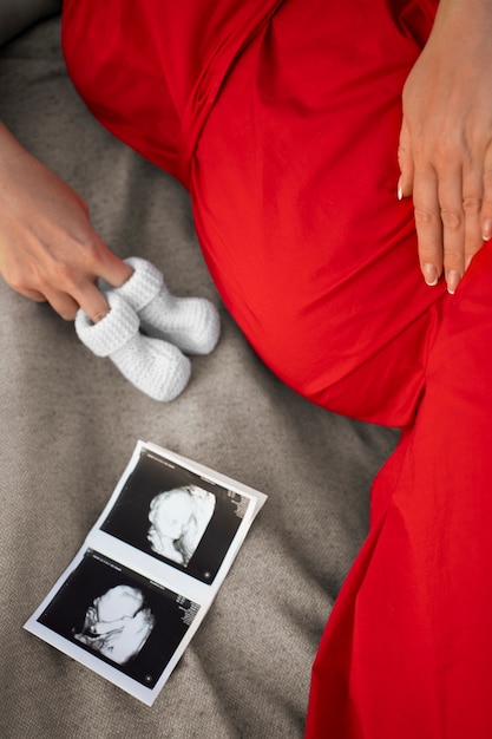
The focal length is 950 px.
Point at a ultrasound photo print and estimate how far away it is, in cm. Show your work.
Position in the image: (119, 617)
Endpoints: (59, 589), (178, 645)
Size in pixels = √((178 − 59)² + (645 − 589)²) = 132 px
Real size ≈ 9.6 cm
Distance from the camera = focal length × real size / size in pixels = 950 × 9.6 / 132 = 69.1 cm
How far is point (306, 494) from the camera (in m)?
0.75
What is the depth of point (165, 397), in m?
0.76
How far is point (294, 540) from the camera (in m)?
0.73
